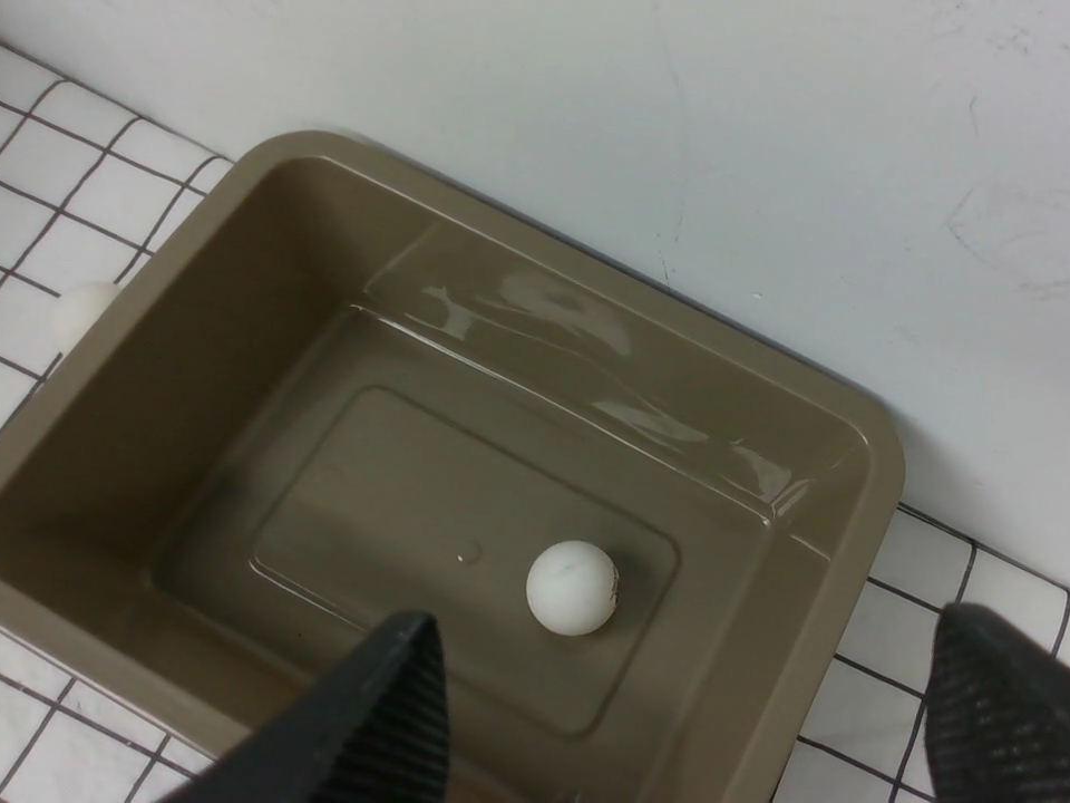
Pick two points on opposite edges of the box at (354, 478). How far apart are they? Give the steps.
True size ≈ 30.6 cm
Opposite edges: (79, 344), (812, 703)
Apparent size = √((812 − 79)² + (703 − 344)²) = 816 px
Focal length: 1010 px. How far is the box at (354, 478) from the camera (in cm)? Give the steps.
Depth = focal length × true size ÷ apparent size = 1010 × 30.6 ÷ 816 = 37.9 cm
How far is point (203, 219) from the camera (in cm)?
41.0
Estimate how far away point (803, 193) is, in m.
0.336
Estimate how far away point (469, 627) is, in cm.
45.3
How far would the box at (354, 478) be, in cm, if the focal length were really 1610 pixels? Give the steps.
Depth = focal length × true size ÷ apparent size = 1610 × 30.6 ÷ 816 = 60.4 cm
